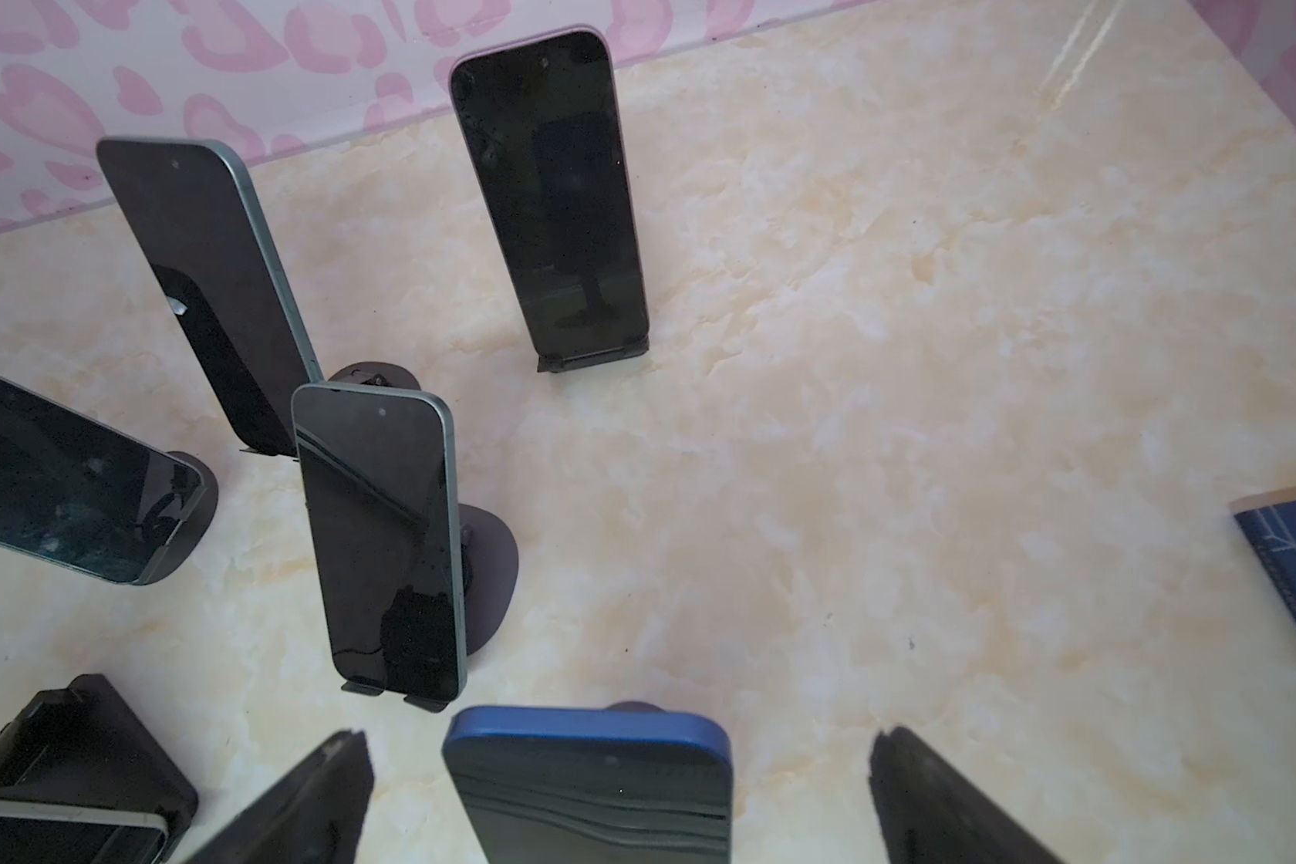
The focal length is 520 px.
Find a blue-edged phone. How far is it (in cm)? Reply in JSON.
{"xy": [598, 795], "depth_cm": 12.8}
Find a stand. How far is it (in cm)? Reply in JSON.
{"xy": [186, 538], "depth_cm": 33.7}
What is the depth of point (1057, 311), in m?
0.304
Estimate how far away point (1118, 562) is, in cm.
25.6
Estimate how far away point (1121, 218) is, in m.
0.319
